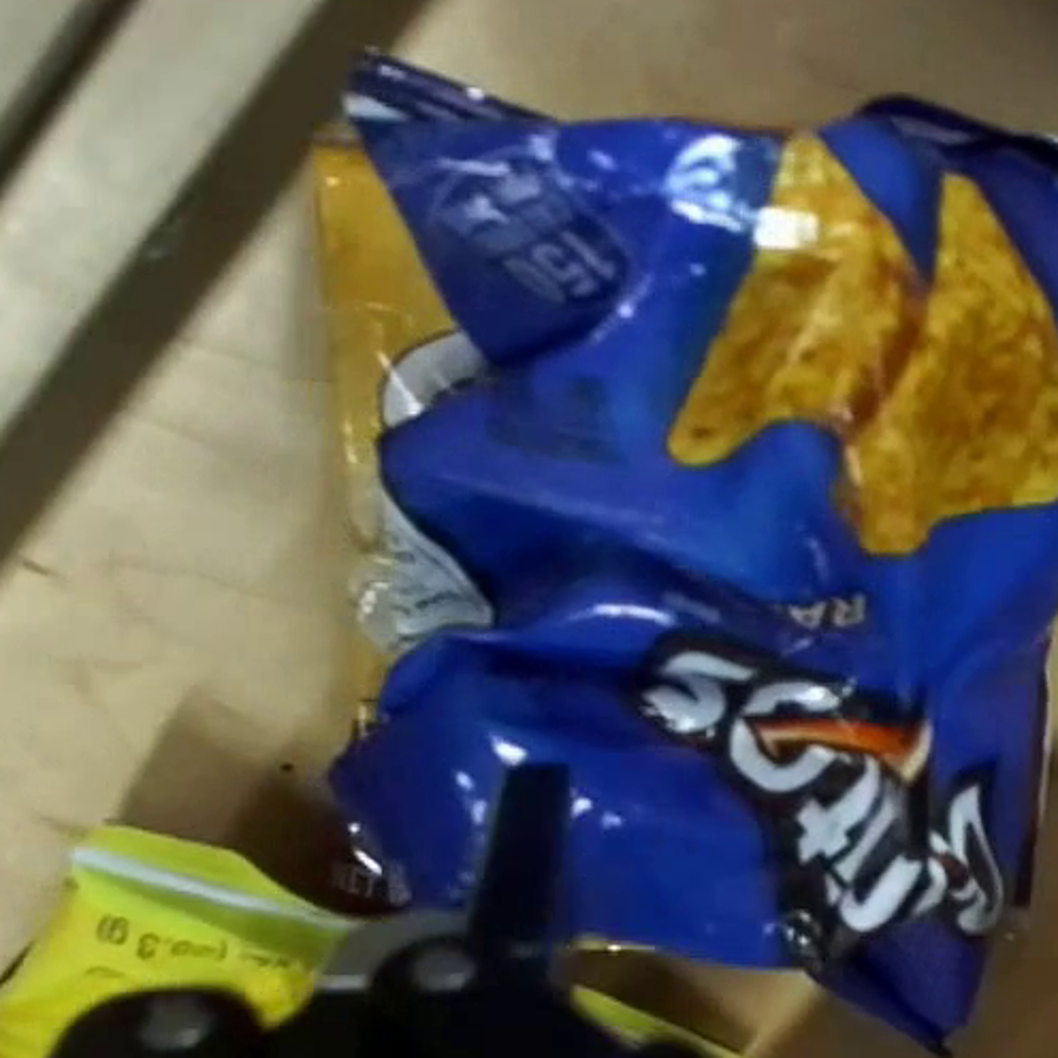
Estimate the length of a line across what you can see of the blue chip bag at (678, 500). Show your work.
Actual size ~ 9.7 cm
Endpoints: (581, 944), (760, 129)
Apparent size = sqrt((760 - 581)**2 + (944 - 129)**2) = 834 px
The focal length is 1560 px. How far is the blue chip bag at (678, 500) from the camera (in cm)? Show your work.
Distance = focal length * actual size / apparent size = 1560 * 9.7 / 834 = 18.1 cm
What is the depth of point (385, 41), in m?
0.219
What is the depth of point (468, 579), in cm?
18.6
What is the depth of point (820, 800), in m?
0.193
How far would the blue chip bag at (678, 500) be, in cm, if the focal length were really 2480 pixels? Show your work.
Distance = focal length * actual size / apparent size = 2480 * 9.7 / 834 = 28.8 cm
